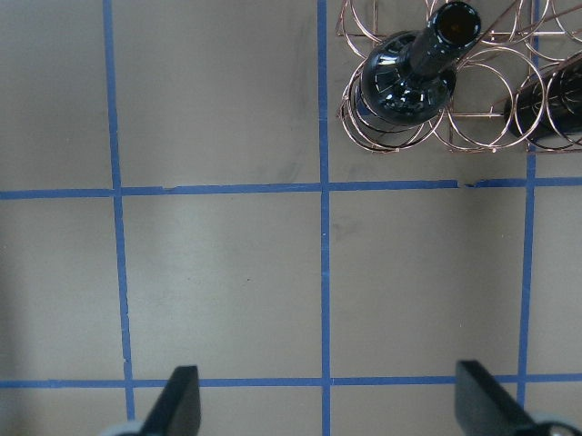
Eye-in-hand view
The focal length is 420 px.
Q: Roughly how far is pixel [412, 395] from pixel [82, 366] in the actual scene in centimeters? Round it.
A: Best guess: 41 cm.
Q: Does the camera see pixel [419, 136] from a shorter distance than pixel [419, 83]?
A: no
Q: What's the camera depth reading for pixel [240, 401] in centimeters? Round it.
A: It's roughly 52 cm from the lens.
Q: Tell me how far into the scene pixel [124, 374] sits, measured from the camera. In centimeters, please. Round it.
A: Maybe 52 cm.
Q: What distance is there between pixel [240, 401] and pixel [419, 136] in centimeters? Round it.
A: Roughly 38 cm.
Q: Depth to pixel [12, 293], please. In centimeters, please. Round it.
A: About 51 cm from the camera.
Q: Length of the straight line joining pixel [124, 374] and pixel [12, 293] in centimeters? Round it.
A: Around 17 cm, point to point.
Q: How much distance separates the camera from pixel [82, 366] in centimeters? Round it.
A: I'd say 52 cm.
